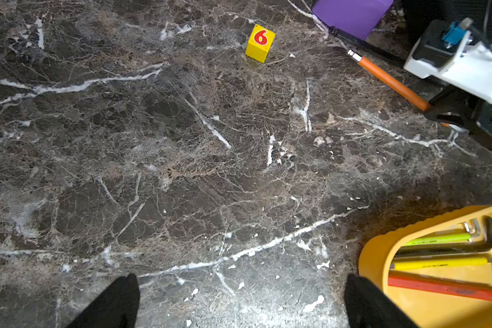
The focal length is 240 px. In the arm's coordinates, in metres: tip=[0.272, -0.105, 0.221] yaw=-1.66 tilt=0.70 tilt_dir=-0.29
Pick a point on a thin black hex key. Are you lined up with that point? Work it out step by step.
Thin black hex key: at (369, 46)
Going straight down, the gripper lands at: (218, 232)
Error right in the picture ≈ 0.221 m
Error up in the picture ≈ 0.250 m
Picture right, in the arm's axes = (cos(yaw), sin(yaw)) = (cos(-1.66), sin(-1.66)) = (-0.089, -0.996)
Picture up, in the arm's axes = (-sin(yaw), cos(yaw)) = (0.996, -0.089)
Move = error right * picture right + error up * picture up = 0.221 * (-0.089, -0.996) + 0.250 * (0.996, -0.089) = (0.229, -0.242) m
New position = tip + move = (0.272, -0.105) + (0.229, -0.242) = (0.501, -0.347) m
Distance to move = sqrt(0.229^2 + (-0.242)^2) = 0.333 m
Lined up (within 0.02 m)? 0.333 >= 0.02, so no
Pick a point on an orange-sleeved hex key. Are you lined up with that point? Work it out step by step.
Orange-sleeved hex key: at (388, 80)
Going straight down, the gripper lands at: (218, 232)
Error right in the picture ≈ 0.232 m
Error up in the picture ≈ 0.190 m
Picture right, in the arm's axes = (cos(yaw), sin(yaw)) = (cos(-1.66), sin(-1.66)) = (-0.089, -0.996)
Picture up, in the arm's axes = (-sin(yaw), cos(yaw)) = (0.996, -0.089)
Move = error right * picture right + error up * picture up = 0.232 * (-0.089, -0.996) + 0.190 * (0.996, -0.089) = (0.169, -0.248) m
New position = tip + move = (0.272, -0.105) + (0.169, -0.248) = (0.441, -0.353) m
Distance to move = sqrt(0.169^2 + (-0.248)^2) = 0.300 m
Lined up (within 0.02 m)? 0.300 >= 0.02, so no
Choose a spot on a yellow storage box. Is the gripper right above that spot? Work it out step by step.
Yellow storage box: at (369, 262)
Going straight down, the gripper lands at: (218, 232)
Error right in the picture ≈ 0.174 m
Error up in the picture ≈ -0.032 m
Picture right, in the arm's axes = (cos(yaw), sin(yaw)) = (cos(-1.66), sin(-1.66)) = (-0.089, -0.996)
Picture up, in the arm's axes = (-sin(yaw), cos(yaw)) = (0.996, -0.089)
Move = error right * picture right + error up * picture up = 0.174 * (-0.089, -0.996) + (-0.032) * (0.996, -0.089) = (-0.047, -0.170) m
New position = tip + move = (0.272, -0.105) + (-0.047, -0.170) = (0.225, -0.275) m
Distance to move = sqrt((-0.047)^2 + (-0.170)^2) = 0.176 m
Lined up (within 0.02 m)? 0.176 >= 0.02, so no
